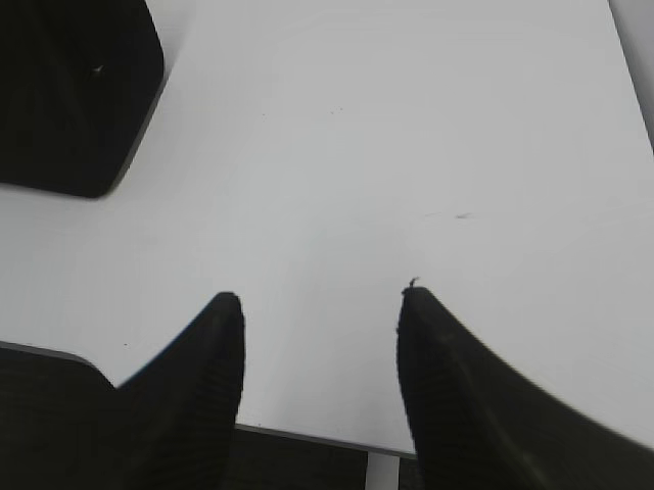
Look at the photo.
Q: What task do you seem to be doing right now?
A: No clear task is visible; my open gripper is just held over a mostly bare white surface.
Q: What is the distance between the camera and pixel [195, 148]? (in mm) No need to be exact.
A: ~411 mm.
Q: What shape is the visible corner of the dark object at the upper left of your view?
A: Its visible corner is rounded.
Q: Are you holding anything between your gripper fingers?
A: No, nothing is held.
